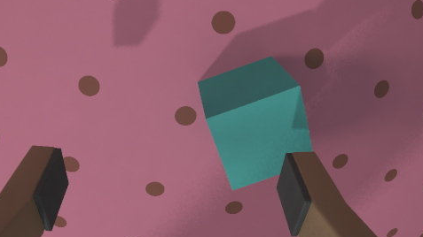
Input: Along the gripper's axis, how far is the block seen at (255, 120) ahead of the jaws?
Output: 2.3 centimetres or so.
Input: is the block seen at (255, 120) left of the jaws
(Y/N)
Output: N
